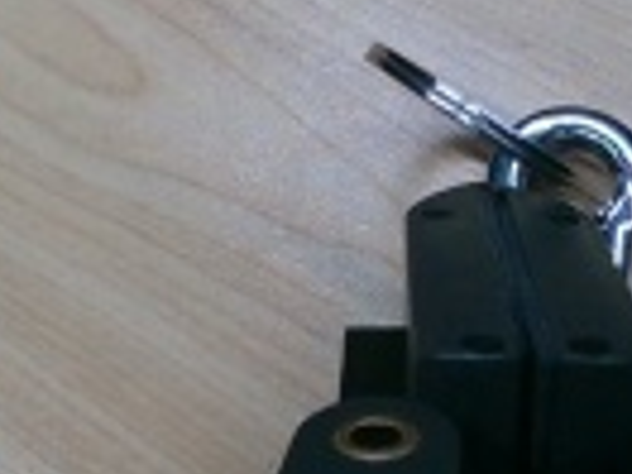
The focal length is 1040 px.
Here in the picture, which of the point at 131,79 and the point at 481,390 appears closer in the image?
the point at 481,390

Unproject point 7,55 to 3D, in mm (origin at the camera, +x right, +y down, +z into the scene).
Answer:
(-41, -24, 143)

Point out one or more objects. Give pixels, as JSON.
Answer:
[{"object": "small silver key ring", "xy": [576, 155]}]

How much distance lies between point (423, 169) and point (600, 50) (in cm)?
2.8

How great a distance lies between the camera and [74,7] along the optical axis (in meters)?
0.145

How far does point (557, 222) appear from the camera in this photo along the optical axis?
9.3cm

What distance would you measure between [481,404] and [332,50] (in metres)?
0.070

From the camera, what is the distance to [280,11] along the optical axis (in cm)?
13.9

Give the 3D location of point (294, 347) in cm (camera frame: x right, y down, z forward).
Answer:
(-0.2, 1.2, 11.7)

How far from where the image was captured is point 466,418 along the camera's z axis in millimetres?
76

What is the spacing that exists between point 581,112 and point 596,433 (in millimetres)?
45

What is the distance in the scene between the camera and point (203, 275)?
123 millimetres

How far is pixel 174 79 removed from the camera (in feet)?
0.448

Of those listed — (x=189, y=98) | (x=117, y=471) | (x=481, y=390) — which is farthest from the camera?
(x=189, y=98)

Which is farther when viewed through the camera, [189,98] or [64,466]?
[189,98]

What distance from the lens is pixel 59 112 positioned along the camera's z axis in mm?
137

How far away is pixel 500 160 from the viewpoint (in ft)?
0.346
